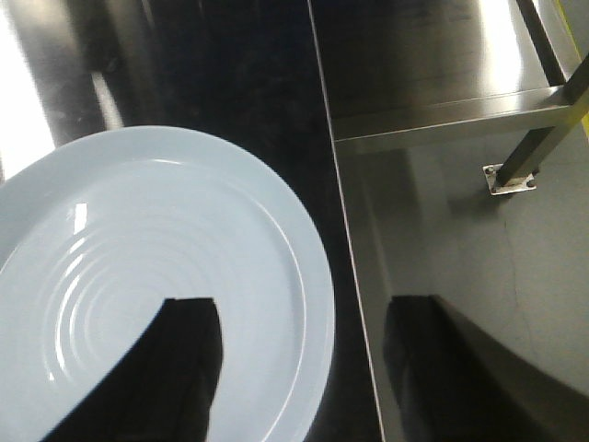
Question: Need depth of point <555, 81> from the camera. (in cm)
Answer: around 70.7 cm

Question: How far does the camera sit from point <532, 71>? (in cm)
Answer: around 72.8 cm

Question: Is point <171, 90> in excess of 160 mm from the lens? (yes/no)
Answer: yes

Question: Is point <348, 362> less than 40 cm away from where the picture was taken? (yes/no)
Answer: yes

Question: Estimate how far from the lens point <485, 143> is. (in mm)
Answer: around 1153 mm

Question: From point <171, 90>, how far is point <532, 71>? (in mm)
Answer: around 656 mm

